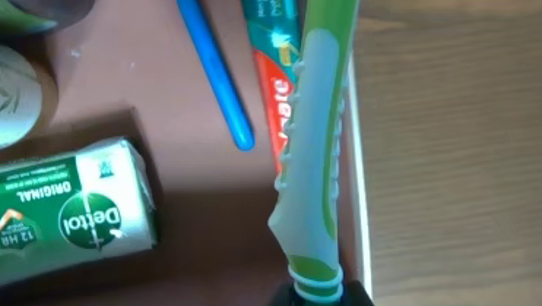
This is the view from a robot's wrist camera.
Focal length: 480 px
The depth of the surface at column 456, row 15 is 10.8 inches.
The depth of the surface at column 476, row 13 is 10.8 inches.
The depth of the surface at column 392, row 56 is 10.7 inches.
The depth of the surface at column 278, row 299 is 3.4 inches.
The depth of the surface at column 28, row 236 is 9.0 inches.
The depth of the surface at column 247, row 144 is 10.1 inches.
